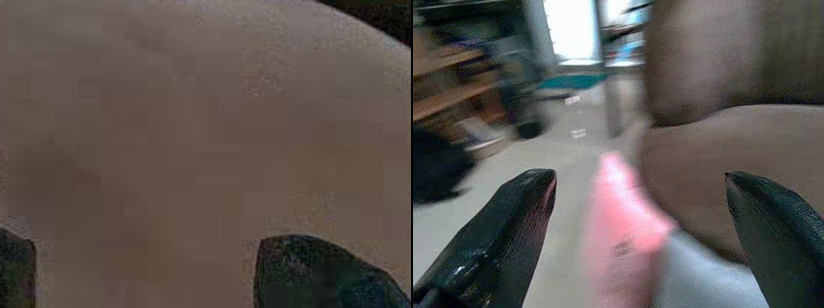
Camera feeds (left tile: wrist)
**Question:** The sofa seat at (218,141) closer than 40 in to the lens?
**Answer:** Yes

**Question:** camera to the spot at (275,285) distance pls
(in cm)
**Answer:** Estimated at 9.9 cm.

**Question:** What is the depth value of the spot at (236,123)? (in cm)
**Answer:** 39.4 cm.

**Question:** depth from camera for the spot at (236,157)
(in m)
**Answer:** About 0.370 m.

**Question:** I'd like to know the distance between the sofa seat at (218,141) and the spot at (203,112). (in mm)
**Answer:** Roughly 28 mm.

